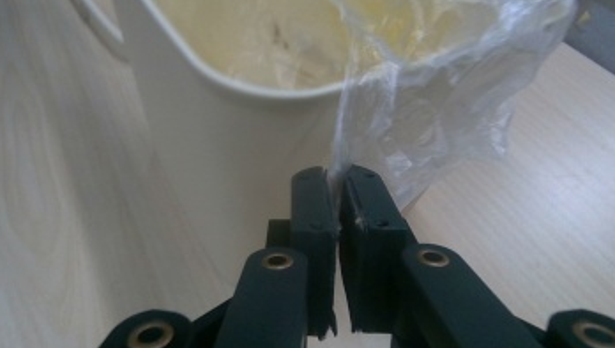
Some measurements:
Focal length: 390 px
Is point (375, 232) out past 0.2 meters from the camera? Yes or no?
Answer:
No.
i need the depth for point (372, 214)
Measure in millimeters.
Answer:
78 millimeters.
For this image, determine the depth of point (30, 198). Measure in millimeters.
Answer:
219 millimeters.
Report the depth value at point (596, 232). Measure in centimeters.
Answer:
27.6 centimeters.
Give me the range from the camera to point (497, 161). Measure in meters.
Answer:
0.303 meters.
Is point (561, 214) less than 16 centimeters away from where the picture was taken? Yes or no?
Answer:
No.
